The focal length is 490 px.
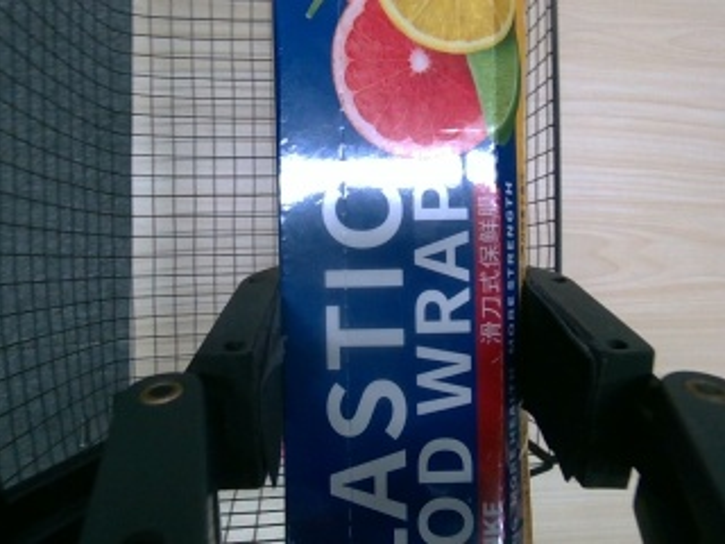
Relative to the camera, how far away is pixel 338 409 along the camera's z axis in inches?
3.25

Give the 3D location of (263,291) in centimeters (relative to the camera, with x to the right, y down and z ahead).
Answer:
(-1.8, 0.3, 8.8)

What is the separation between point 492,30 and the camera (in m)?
0.085

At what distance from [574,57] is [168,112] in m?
0.311

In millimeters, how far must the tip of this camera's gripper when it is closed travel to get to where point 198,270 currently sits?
273

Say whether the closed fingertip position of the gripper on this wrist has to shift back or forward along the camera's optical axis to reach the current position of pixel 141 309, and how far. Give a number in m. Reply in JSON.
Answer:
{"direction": "forward", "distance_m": 0.236}

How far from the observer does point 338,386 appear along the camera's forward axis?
0.083m

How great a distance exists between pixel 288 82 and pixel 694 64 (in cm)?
44.1

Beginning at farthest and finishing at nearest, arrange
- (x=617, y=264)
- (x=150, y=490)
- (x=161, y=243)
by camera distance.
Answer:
(x=617, y=264) → (x=161, y=243) → (x=150, y=490)

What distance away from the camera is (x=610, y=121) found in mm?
389

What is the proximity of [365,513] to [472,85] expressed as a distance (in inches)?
2.95

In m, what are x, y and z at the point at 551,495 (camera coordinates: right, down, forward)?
(0.148, 0.175, 0.385)

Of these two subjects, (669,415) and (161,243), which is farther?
(161,243)

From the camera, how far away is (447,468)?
3.25 inches

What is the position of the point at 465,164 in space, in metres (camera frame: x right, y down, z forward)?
(0.018, -0.018, 0.085)

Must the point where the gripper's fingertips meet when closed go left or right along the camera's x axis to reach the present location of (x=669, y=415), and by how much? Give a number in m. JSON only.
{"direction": "right", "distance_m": 0.032}

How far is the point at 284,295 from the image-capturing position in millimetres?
84

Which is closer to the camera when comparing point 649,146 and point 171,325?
point 171,325

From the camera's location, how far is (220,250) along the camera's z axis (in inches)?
14.04

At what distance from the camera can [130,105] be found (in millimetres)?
366

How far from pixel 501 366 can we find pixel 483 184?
0.031 m

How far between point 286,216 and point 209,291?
0.291 meters

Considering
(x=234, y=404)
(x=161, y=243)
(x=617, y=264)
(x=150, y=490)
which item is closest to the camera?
(x=150, y=490)

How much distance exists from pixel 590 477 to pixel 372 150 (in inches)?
2.46

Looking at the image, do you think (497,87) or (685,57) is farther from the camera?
(685,57)

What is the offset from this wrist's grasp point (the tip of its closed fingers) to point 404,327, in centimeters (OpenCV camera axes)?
(0.0, 0.2, -3.0)

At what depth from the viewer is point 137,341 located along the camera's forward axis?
0.365 metres
